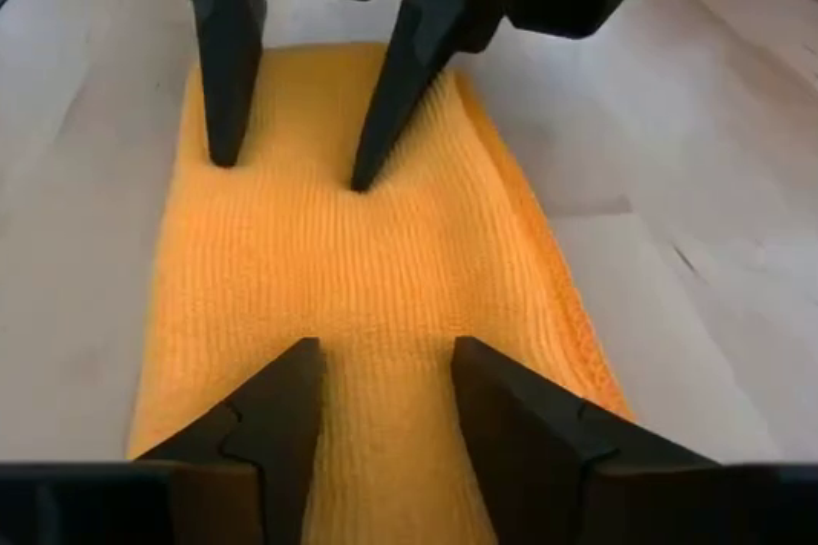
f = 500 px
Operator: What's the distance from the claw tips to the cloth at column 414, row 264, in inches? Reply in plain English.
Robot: Straight-line range from the fingertips to the cloth at column 414, row 264: 1.0in.
